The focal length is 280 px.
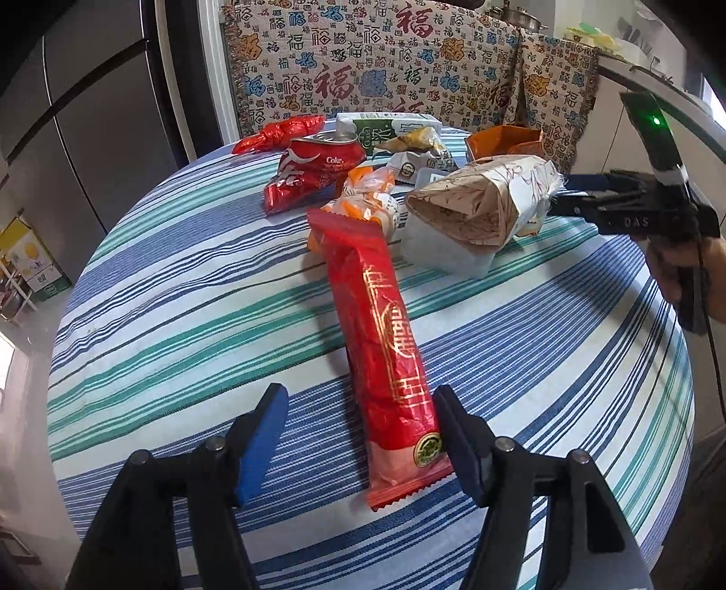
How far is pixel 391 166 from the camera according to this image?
226 millimetres

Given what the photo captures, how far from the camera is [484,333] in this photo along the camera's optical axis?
0.475 ft

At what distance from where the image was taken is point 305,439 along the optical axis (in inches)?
4.46

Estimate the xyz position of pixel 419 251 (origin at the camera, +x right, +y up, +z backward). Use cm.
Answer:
(3.8, 3.8, -16.6)

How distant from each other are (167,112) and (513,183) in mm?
898

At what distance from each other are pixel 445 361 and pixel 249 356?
101 mm

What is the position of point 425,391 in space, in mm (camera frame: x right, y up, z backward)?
(25, -29, -98)

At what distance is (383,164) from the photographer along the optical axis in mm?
269

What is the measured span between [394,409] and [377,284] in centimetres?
5.0

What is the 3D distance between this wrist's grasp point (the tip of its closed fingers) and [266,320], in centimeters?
6.3

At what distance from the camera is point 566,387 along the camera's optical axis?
0.123 metres

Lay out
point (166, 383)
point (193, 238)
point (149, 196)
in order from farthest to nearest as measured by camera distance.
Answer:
point (149, 196) → point (193, 238) → point (166, 383)

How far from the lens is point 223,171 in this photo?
0.278m

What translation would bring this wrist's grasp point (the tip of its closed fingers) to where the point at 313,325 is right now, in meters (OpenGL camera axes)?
(-0.024, 0.029, -0.018)

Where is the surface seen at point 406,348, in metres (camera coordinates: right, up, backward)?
(0.018, -0.013, -0.103)

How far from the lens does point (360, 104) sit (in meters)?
0.689

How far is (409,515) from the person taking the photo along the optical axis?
0.092m

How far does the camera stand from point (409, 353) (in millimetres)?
102

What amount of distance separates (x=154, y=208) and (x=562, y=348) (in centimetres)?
40.0

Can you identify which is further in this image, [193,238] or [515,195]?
[193,238]

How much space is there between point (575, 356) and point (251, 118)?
36.59 inches

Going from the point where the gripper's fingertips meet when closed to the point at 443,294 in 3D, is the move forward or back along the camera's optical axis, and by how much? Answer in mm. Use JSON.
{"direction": "forward", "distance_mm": 31}

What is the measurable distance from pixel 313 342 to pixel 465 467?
0.096 m

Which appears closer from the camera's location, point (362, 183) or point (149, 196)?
point (362, 183)

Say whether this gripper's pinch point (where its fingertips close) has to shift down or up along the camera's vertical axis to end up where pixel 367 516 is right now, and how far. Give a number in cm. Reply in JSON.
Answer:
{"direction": "down", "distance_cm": 4.9}

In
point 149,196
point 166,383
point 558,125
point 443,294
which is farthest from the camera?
point 558,125

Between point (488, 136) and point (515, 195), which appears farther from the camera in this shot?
point (488, 136)
